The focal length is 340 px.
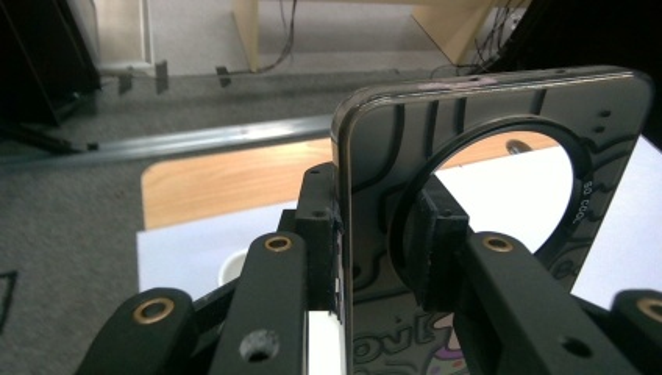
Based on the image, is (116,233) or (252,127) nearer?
(116,233)

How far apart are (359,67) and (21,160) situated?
144.0 centimetres

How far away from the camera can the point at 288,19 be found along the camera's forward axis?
1.72m

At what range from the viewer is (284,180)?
0.42 m

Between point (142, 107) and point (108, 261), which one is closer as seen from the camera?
point (108, 261)

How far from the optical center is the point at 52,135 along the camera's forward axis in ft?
3.94

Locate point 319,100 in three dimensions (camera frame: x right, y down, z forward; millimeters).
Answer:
(-54, -397, 1549)

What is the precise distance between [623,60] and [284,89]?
128.9 cm

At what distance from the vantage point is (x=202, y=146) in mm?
1275

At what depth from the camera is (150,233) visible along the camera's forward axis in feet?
1.08

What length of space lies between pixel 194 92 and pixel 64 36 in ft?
1.49

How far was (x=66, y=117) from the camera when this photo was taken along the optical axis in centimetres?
125.6

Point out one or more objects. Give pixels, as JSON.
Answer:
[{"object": "round ring", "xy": [573, 196]}]

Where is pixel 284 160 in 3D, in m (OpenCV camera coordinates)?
(-0.060, -0.036, 0.441)

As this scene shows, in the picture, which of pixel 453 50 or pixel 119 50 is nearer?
pixel 119 50

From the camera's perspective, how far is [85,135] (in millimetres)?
1221

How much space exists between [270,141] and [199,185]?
0.98 m

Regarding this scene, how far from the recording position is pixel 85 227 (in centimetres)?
101.7
